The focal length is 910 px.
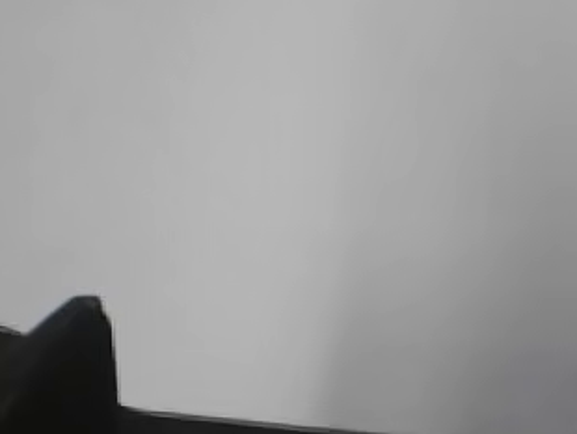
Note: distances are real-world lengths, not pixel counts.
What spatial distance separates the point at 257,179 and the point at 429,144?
0.229ft

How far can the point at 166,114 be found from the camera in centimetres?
37.8

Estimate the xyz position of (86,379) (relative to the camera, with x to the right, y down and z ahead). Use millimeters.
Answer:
(-23, 19, 111)

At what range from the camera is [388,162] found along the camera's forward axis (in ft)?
1.185

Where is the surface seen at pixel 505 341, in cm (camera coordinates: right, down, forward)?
(7.9, 4.5, 33.2)

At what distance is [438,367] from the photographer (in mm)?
332

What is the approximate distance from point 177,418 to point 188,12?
170mm

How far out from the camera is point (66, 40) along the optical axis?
39.4cm

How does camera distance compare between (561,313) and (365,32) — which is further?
(365,32)

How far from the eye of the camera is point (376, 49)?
379 mm

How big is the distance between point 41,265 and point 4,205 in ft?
0.099

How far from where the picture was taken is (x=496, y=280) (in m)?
0.340

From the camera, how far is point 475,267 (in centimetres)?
34.3

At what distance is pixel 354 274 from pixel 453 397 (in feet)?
0.189

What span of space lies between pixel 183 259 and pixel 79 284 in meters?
0.040

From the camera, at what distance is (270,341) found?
0.341m

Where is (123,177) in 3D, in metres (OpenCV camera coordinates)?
(-0.065, -0.016, 0.370)

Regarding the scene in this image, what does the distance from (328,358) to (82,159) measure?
12.8 cm

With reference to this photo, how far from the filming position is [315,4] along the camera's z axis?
39.0cm
